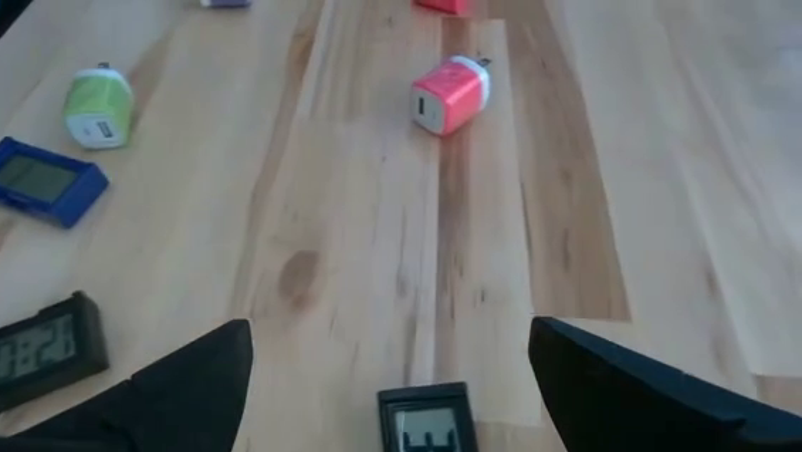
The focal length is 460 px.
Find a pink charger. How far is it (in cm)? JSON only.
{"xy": [450, 93], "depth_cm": 24.8}
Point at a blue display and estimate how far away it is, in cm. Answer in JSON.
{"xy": [27, 178], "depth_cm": 24.2}
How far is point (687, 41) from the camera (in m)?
0.310
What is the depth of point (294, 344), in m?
0.204
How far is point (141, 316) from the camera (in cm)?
21.3
